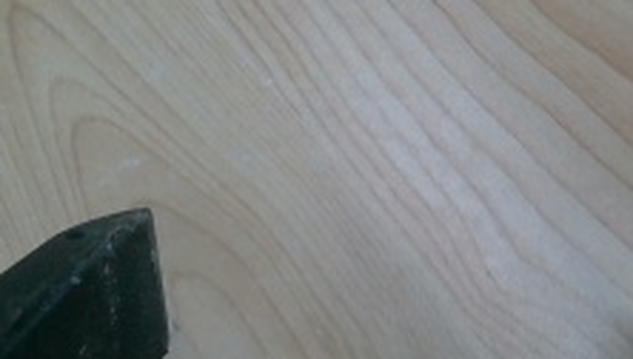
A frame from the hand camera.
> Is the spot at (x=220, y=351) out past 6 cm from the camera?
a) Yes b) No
a
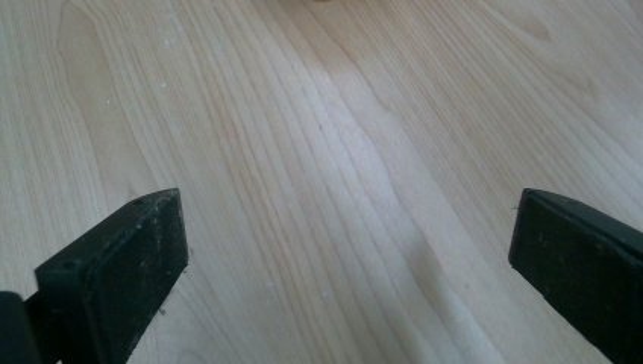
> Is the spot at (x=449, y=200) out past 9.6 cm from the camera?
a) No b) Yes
b
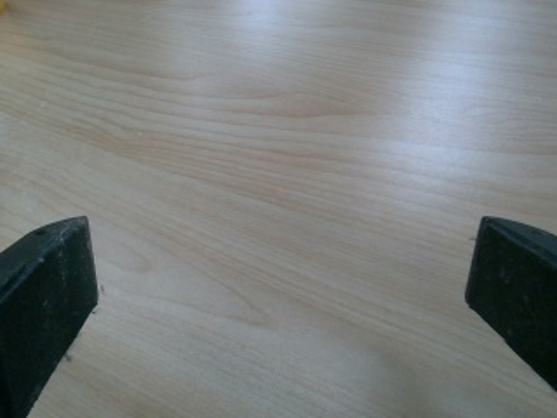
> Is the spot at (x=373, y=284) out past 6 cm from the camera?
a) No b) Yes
b
